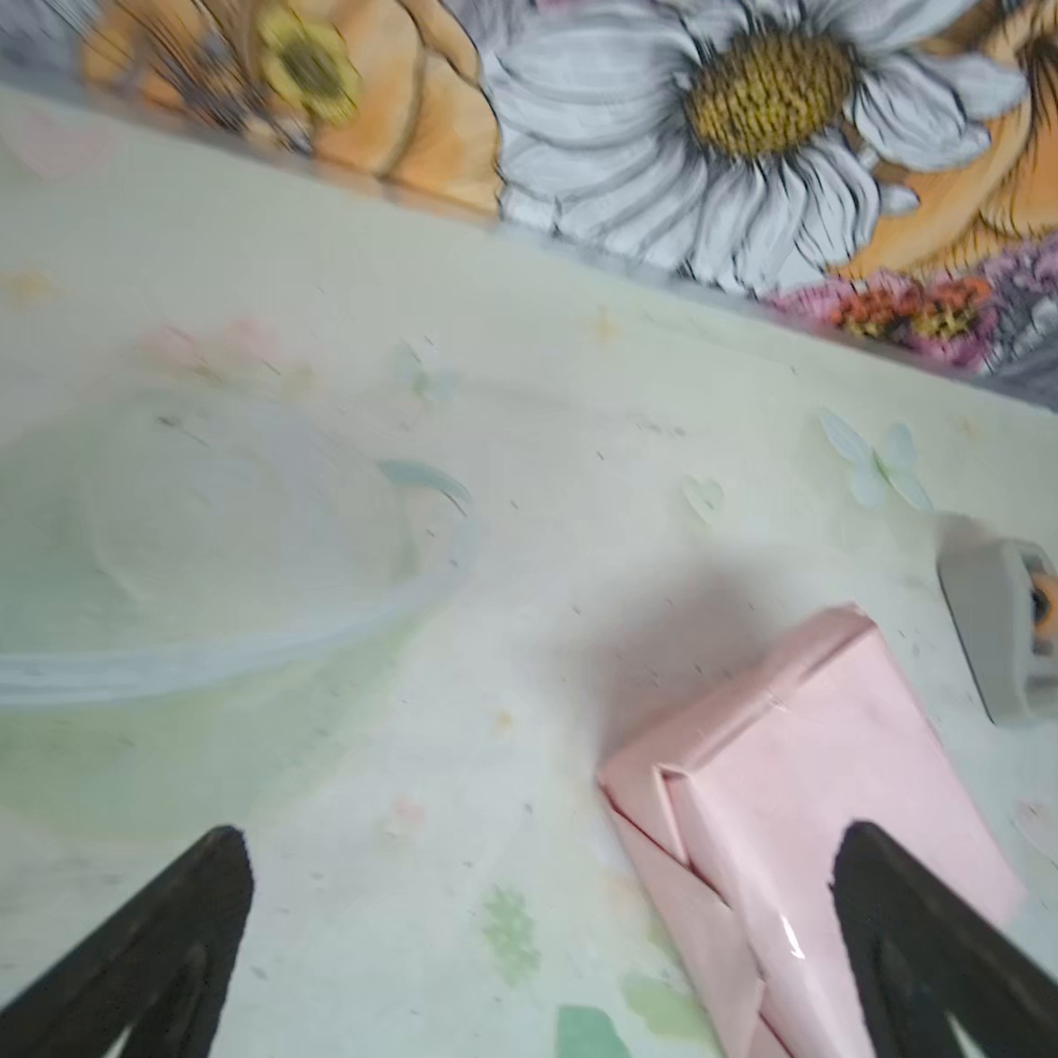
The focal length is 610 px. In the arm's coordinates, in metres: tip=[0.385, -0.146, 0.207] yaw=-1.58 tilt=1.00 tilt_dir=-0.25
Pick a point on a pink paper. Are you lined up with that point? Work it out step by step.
Pink paper: at (738, 791)
Going straight down, the gripper lands at: (376, 870)
Error right in the picture ≈ 0.126 m
Error up in the picture ≈ 0.025 m
Picture right, in the arm's axes = (cos(yaw), sin(yaw)) = (cos(-1.58), sin(-1.58)) = (-0.009, -1.000)
Picture up, in the arm's axes = (-sin(yaw), cos(yaw)) = (1.000, -0.009)
Move = error right · picture right + error up · picture up = 0.126 · (-0.009, -1.000) + 0.025 · (1.000, -0.009) = (0.024, -0.126) m
Goal = tip + move = (0.385, -0.146) + (0.024, -0.126) = (0.409, -0.272) m
Distance to move = √(0.024² + (-0.126)²) = 0.128 m
Lined up (within 0.02 m)? 0.128 ≥ 0.02, so no
